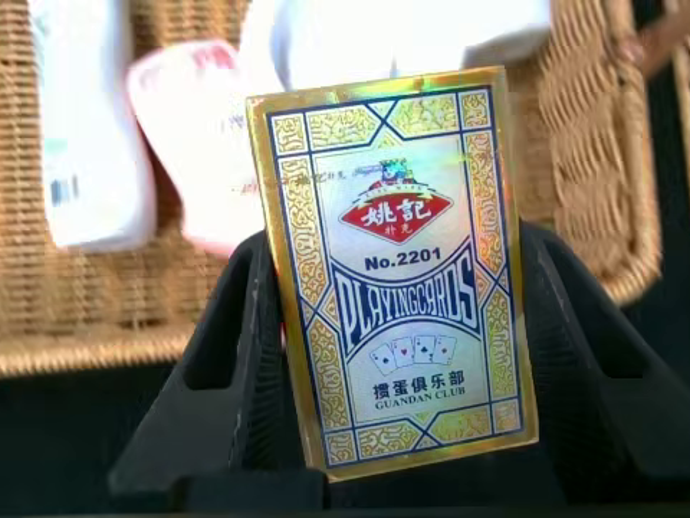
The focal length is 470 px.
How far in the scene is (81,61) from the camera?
194 millimetres

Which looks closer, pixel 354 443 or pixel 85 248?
pixel 354 443

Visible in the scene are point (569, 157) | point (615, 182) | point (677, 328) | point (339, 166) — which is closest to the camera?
point (339, 166)

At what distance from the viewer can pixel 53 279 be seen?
222mm

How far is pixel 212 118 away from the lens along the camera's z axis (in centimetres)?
20.0

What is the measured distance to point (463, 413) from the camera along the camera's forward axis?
0.12m

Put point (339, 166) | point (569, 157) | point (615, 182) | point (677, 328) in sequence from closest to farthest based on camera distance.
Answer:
point (339, 166) < point (615, 182) < point (569, 157) < point (677, 328)

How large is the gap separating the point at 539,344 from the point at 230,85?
164 millimetres

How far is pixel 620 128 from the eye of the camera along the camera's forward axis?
0.18 meters

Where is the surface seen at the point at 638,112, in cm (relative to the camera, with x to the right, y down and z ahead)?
(11.6, -5.7, 17.8)

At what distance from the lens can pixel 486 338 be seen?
4.55 inches

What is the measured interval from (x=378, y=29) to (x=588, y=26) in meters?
0.09

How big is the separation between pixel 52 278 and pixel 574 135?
254 mm

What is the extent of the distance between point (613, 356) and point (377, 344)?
51mm

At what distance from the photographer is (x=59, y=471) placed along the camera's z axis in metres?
0.22

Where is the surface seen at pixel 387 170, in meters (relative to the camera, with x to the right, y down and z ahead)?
(0.010, -0.021, 0.109)

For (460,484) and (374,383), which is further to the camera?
(460,484)

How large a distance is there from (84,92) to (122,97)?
0.01 m

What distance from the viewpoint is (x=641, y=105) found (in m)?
0.18

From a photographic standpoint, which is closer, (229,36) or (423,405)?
(423,405)

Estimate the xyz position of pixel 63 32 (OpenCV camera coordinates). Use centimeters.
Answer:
(-11.7, -9.4, 19.5)

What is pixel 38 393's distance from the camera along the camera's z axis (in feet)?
0.74
